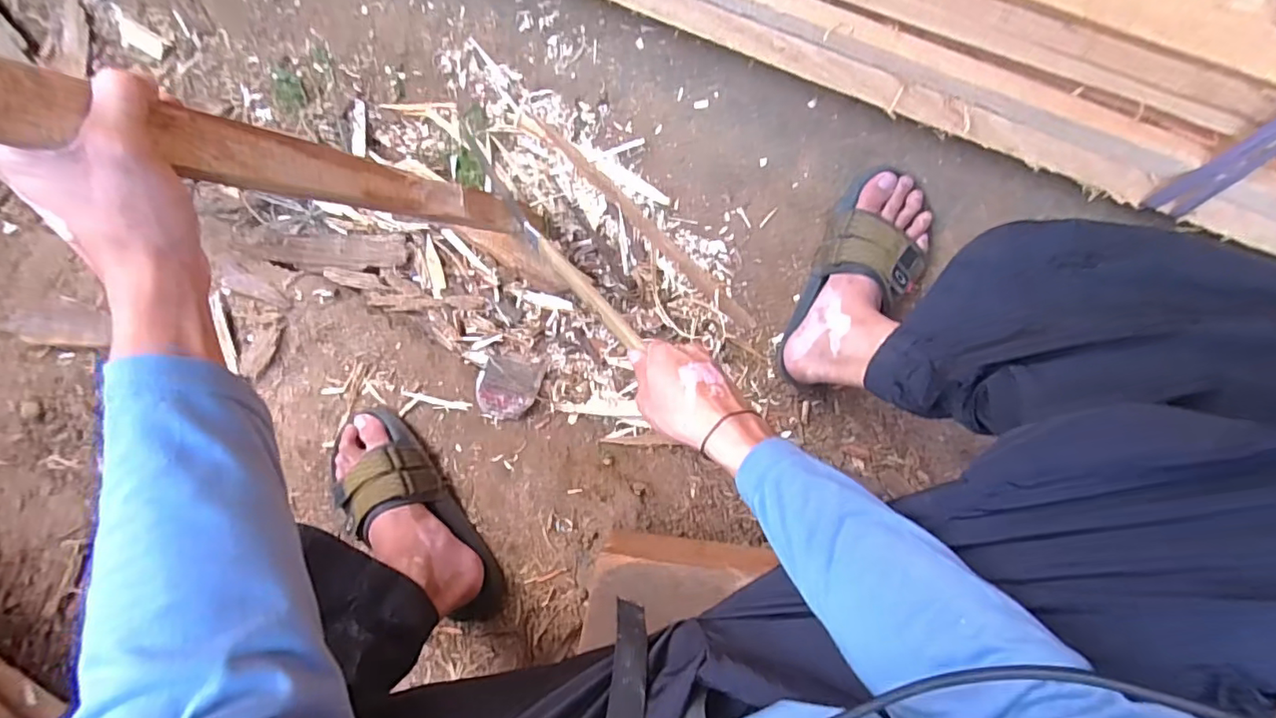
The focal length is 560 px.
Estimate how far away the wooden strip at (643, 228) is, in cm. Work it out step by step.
Opposite edges: (524, 115), (755, 326)
Physical size ≈ 39.3 cm
Size in pixels = sqrt((755 - 524)^2 + (326 - 115)^2) = 313 px
Depth = focal length * physical size / size in pixels = 560 * 39.3 / 313 = 70.3 cm
